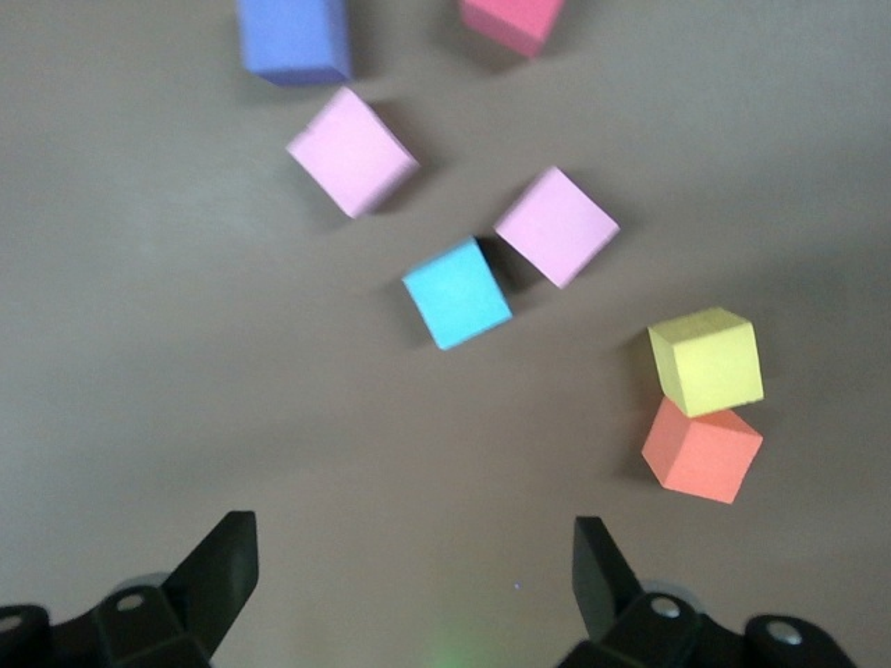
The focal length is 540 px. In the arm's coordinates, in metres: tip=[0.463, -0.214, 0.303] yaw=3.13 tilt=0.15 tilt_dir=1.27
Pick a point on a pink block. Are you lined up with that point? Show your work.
Pink block: at (518, 24)
Spot straight below the gripper: (450, 345)
Offset right in the image ≈ 0.049 m
Offset up in the image ≈ 0.216 m
Image right, in the arm's axes = (cos(yaw), sin(yaw)) = (cos(3.13), sin(3.13)) = (-1.000, 0.012)
Image up, in the arm's axes = (-sin(yaw), cos(yaw)) = (-0.012, -1.000)
Move = offset right · image right + offset up · image up = 0.049 · (-1.000, 0.012) + 0.216 · (-0.012, -1.000) = (-0.052, -0.215) m
New position = tip + move = (0.463, -0.214) + (-0.052, -0.215) = (0.411, -0.429) m
Distance to move = √((-0.052)² + (-0.215)²) = 0.221 m
Lined up (within 0.02 m)? 0.221 ≥ 0.02, so no
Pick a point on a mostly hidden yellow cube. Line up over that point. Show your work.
Mostly hidden yellow cube: at (706, 351)
Spot straight below the gripper: (450, 345)
Offset right in the image ≈ 0.191 m
Offset up in the image ≈ -0.007 m
Image right, in the arm's axes = (cos(yaw), sin(yaw)) = (cos(3.13), sin(3.13)) = (-1.000, 0.012)
Image up, in the arm's axes = (-sin(yaw), cos(yaw)) = (-0.012, -1.000)
Move = offset right · image right + offset up · image up = 0.191 · (-1.000, 0.012) + (-0.007) · (-0.012, -1.000) = (-0.191, 0.009) m
New position = tip + move = (0.463, -0.214) + (-0.191, 0.009) = (0.272, -0.205) m
Distance to move = √((-0.191)² + 0.009²) = 0.191 m
Lined up already (within 0.02 m)? 0.191 ≥ 0.02, so no
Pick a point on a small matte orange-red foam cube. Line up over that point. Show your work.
Small matte orange-red foam cube: at (700, 455)
Spot straight below the gripper: (450, 345)
Offset right in the image ≈ 0.196 m
Offset up in the image ≈ -0.093 m
Image right, in the arm's axes = (cos(yaw), sin(yaw)) = (cos(3.13), sin(3.13)) = (-1.000, 0.012)
Image up, in the arm's axes = (-sin(yaw), cos(yaw)) = (-0.012, -1.000)
Move = offset right · image right + offset up · image up = 0.196 · (-1.000, 0.012) + (-0.093) · (-0.012, -1.000) = (-0.195, 0.095) m
New position = tip + move = (0.463, -0.214) + (-0.195, 0.095) = (0.268, -0.119) m
Distance to move = √((-0.195)² + 0.095²) = 0.217 m
Lined up already (within 0.02 m)? 0.217 ≥ 0.02, so no
